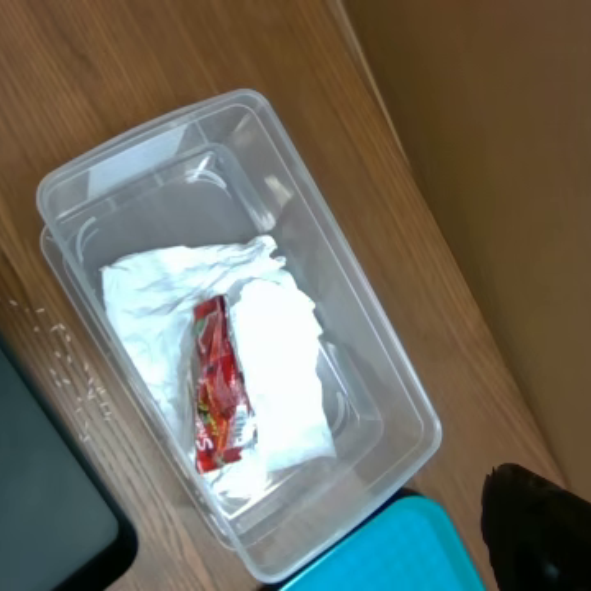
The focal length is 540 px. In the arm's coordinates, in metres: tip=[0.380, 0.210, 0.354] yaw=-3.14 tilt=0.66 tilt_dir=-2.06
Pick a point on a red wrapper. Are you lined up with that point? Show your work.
Red wrapper: at (224, 416)
Going straight down, the gripper lands at: (76, 385)
Offset right in the image ≈ 0.106 m
Offset up in the image ≈ -0.021 m
Image right, in the arm's axes = (cos(yaw), sin(yaw)) = (cos(-3.14), sin(-3.14)) = (-1.000, -0.002)
Image up, in the arm's axes = (-sin(yaw), cos(yaw)) = (0.002, -1.000)
Move = offset right × image right + offset up × image up = 0.106 × (-1.000, -0.002) + (-0.021) × (0.002, -1.000) = (-0.106, 0.021) m
New position = tip + move = (0.380, 0.210) + (-0.106, 0.021) = (0.274, 0.231) m
Length of the move = √((-0.106)² + 0.021²) = 0.108 m
Lined up (within 0.02 m)? 0.108 ≥ 0.02, so no
